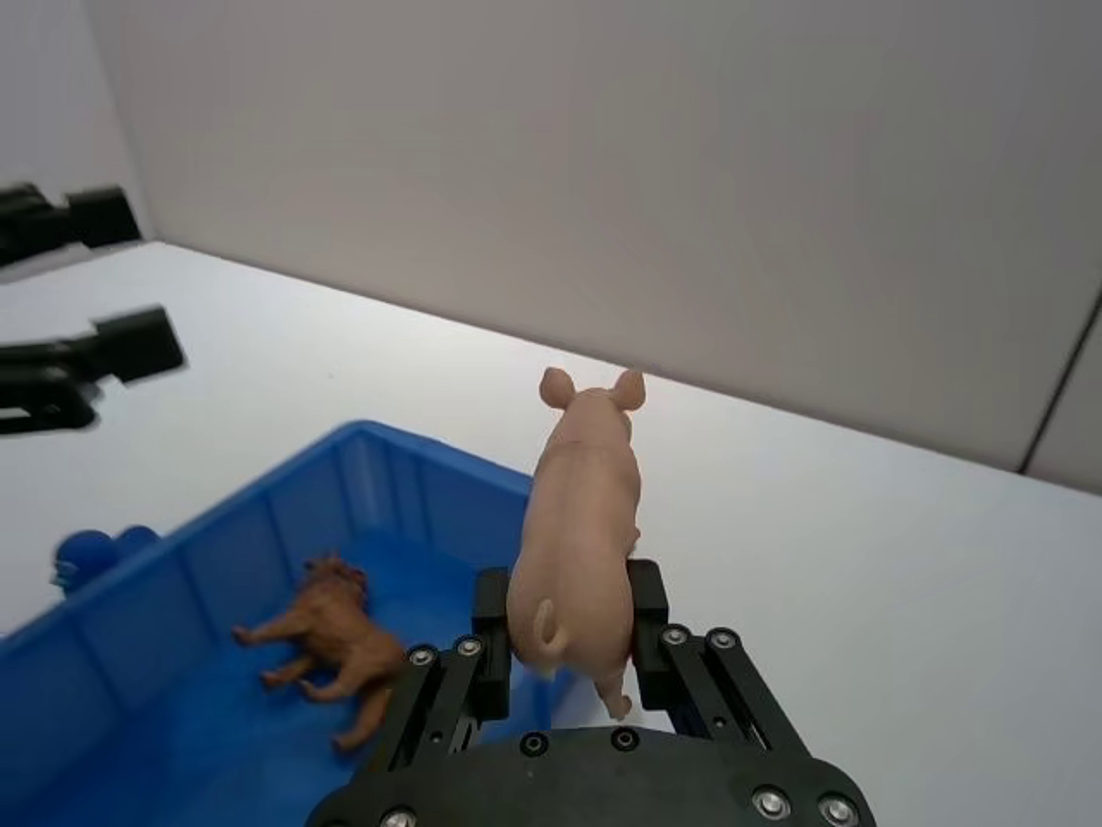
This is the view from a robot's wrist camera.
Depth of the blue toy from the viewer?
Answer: 0.330 meters
